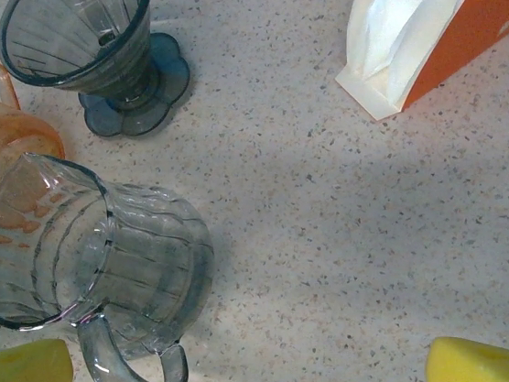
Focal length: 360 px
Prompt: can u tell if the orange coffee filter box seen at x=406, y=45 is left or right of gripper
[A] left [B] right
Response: B

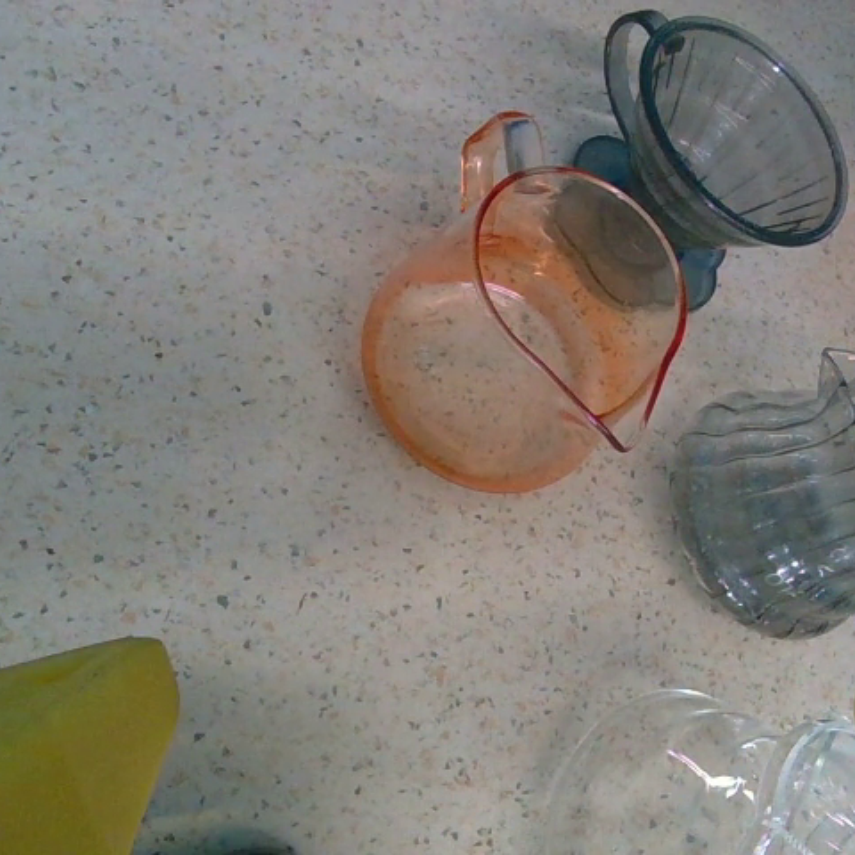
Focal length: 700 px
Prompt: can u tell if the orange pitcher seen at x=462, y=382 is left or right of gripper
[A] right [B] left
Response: B

